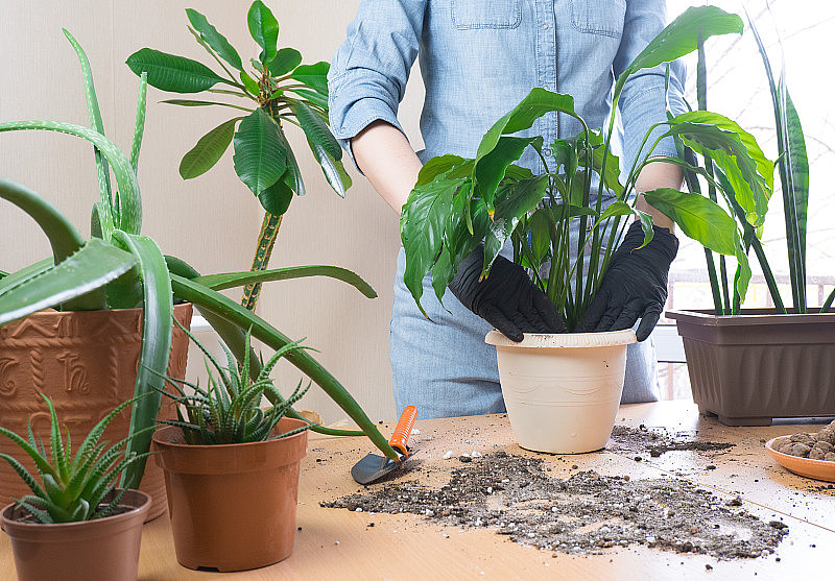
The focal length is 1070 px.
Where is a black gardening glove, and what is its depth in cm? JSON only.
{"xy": [634, 284], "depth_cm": 152.4}
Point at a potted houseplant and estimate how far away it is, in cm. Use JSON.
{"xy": [545, 241], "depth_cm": 151.9}
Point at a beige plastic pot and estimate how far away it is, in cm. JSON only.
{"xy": [562, 387], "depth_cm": 142.6}
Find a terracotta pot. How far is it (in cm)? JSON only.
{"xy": [232, 498], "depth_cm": 105.0}
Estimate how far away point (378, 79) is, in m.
1.921
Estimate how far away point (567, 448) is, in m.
1.448
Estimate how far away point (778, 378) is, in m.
1.629
